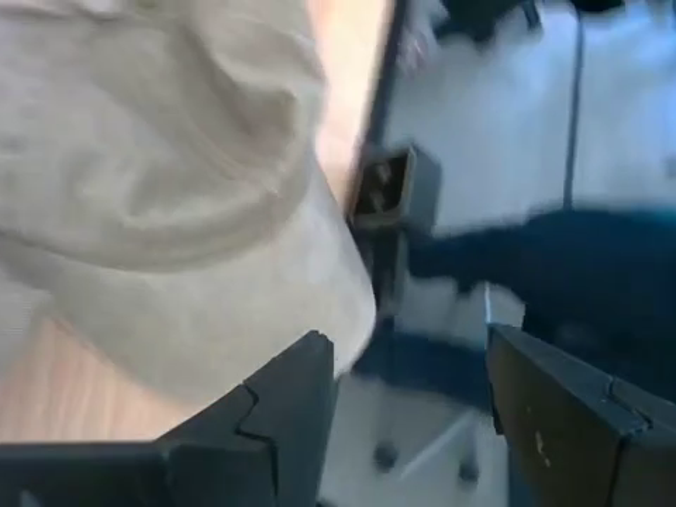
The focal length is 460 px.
Query: You're looking through the wrist camera. How would you move to aim straight at the hat at (114, 117)? Answer in cm. Roughly is fine. Use a full sentence.
Result: The sideways and vertical offset from the gripper's axis to the hat at (114, 117) is 10 cm to the left and 5 cm up.
Query: By how much should the gripper move forward to bring its tips level with the hat at (114, 117)? Answer in cm. Roughly is fine. Use a full sentence.
Result: The remaining forward travel before the fingers are even with the hat at (114, 117) is 7 cm.
